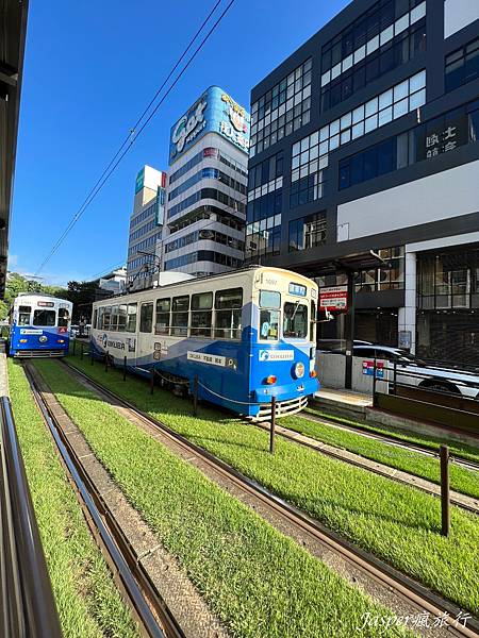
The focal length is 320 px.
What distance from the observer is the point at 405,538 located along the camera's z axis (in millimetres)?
3381

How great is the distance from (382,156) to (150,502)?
2567 cm

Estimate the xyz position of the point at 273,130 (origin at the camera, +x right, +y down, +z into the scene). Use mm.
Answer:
(3377, -19031, 32469)

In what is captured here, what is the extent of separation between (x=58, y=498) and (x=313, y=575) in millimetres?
3004

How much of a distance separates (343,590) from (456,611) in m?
0.87

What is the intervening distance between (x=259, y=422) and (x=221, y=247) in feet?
137

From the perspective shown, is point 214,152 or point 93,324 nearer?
point 93,324

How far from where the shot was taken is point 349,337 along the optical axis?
11.5 metres

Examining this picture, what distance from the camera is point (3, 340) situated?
26.4 meters

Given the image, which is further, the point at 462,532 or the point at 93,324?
the point at 93,324

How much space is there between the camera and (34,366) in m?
14.3

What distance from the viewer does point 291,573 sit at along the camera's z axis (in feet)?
9.29

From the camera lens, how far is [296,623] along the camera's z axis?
92.7 inches

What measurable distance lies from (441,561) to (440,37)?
2855 centimetres

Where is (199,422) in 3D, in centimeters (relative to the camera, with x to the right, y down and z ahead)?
(-88, 228, 709)

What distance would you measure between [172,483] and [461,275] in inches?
859

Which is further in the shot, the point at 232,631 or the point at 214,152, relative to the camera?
the point at 214,152

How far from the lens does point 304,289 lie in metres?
8.06

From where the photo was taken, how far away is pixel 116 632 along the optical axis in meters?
2.26

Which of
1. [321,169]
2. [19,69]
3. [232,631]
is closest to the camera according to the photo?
[232,631]

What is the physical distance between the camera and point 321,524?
3.63 metres

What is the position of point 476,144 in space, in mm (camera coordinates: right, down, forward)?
(13248, -9795, 18031)

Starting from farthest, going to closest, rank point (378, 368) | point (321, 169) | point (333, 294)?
point (321, 169) > point (333, 294) > point (378, 368)
